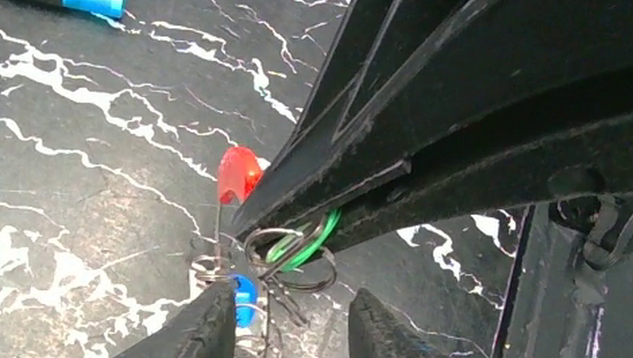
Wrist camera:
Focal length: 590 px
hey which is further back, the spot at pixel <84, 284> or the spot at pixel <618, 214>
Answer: the spot at pixel <618, 214>
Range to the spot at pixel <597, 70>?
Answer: approx. 8.7cm
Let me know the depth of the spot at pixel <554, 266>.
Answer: approx. 39.4cm
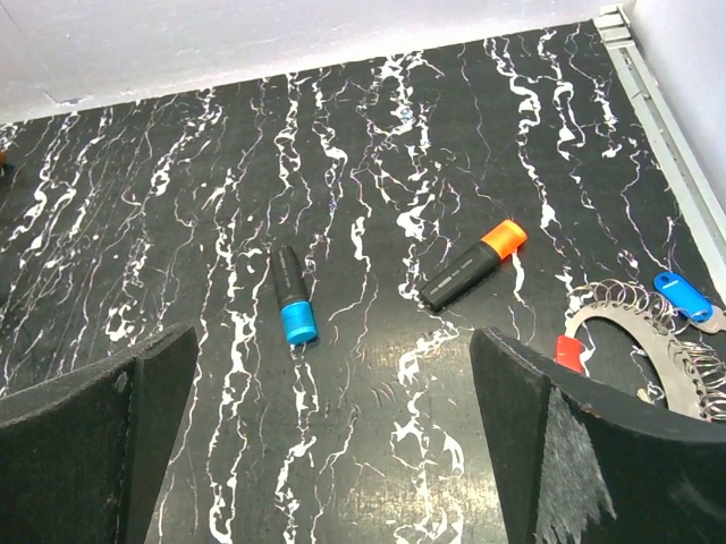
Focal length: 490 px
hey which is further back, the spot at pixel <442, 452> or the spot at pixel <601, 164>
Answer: the spot at pixel <601, 164>
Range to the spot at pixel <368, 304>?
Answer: approx. 43.6cm
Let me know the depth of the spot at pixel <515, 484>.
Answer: approx. 11.1cm
